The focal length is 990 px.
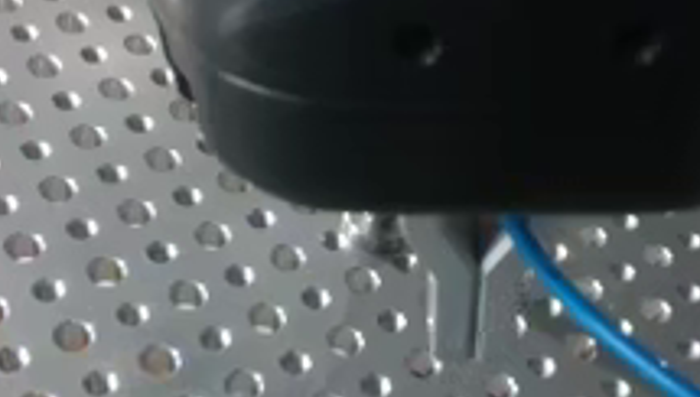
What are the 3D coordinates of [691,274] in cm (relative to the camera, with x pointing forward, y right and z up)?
(27.9, 9.8, -2.2)

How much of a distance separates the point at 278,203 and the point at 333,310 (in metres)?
0.036

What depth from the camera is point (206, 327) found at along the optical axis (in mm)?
238

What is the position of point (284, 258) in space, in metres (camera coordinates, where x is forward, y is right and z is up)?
(0.258, -0.017, -0.016)

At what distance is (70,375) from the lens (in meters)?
0.222

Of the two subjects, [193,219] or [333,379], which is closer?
[333,379]

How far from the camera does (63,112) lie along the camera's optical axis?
0.900 feet

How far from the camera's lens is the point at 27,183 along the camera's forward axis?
0.256 m

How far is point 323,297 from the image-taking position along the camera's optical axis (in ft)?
0.823

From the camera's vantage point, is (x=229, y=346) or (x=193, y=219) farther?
(x=193, y=219)

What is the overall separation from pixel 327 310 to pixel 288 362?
0.70 inches

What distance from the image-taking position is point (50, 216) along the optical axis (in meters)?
0.250

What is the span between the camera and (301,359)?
0.237 metres

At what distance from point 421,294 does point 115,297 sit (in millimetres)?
77

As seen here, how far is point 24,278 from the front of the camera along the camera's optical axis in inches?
9.33

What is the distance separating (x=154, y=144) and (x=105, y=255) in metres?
0.040

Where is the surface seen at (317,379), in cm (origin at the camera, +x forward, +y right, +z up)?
(23.3, -0.8, -4.3)

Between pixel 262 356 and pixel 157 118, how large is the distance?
8.1cm

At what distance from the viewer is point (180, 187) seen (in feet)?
0.868
